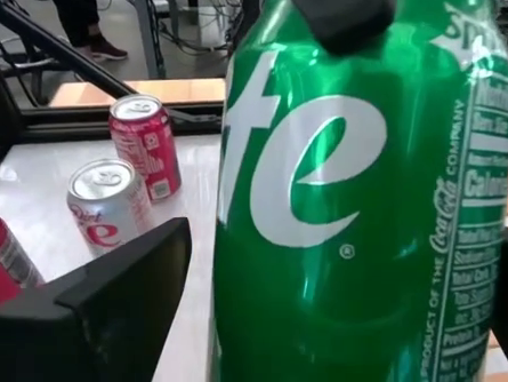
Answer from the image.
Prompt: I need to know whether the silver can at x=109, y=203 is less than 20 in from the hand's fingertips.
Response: yes

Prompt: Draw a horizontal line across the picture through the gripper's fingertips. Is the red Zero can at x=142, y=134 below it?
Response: No.

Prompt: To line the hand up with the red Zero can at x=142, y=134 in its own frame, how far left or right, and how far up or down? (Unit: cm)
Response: Aligning the claw with the red Zero can at x=142, y=134 in the gripper frame takes 17.1 cm to the left and 4.4 cm down.

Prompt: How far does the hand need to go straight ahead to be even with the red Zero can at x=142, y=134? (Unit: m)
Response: The along-axis distance from the fingertips to the red Zero can at x=142, y=134 works out to 0.298 m.

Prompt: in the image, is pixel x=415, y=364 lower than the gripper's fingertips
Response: Yes.

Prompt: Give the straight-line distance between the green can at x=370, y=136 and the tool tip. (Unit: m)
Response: The distance from the fingertips to the green can at x=370, y=136 is 0.051 m.

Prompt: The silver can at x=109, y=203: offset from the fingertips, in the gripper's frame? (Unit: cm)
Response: In the tool frame, the offset from the fingertips to the silver can at x=109, y=203 is 16.2 cm to the left, 7.5 cm down and 18.8 cm forward.

